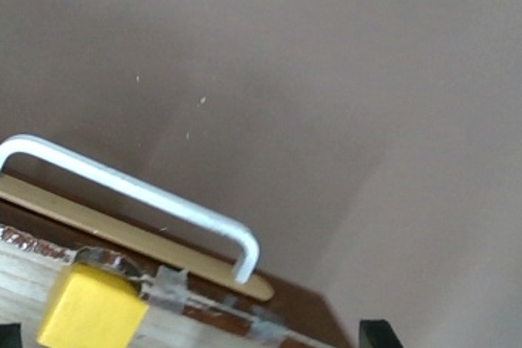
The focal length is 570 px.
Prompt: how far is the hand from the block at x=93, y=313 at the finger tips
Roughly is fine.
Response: 170 millimeters

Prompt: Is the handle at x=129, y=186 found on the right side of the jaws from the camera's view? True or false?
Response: false

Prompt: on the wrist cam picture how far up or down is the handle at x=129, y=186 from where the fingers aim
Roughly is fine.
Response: up by 6 millimeters

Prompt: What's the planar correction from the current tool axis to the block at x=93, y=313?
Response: left by 63 millimeters and down by 63 millimeters

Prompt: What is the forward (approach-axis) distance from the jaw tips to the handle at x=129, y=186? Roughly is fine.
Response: 161 millimeters

